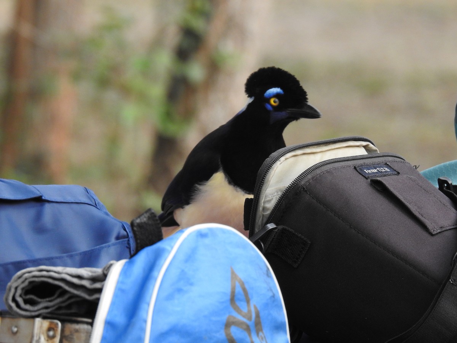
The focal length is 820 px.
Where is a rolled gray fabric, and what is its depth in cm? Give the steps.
Location: (56, 291)
Opposite edges: (4, 297), (103, 286)
Apparent size = sqrt((103 - 4)^2 + (297 - 286)^2) = 100 px
True size ≈ 8.5 cm
Distance = focal length * true size / apparent size = 820 * 8.5 / 100 = 69.7 cm
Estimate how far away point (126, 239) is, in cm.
84.5
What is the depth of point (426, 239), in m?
0.789
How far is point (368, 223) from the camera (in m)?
0.784
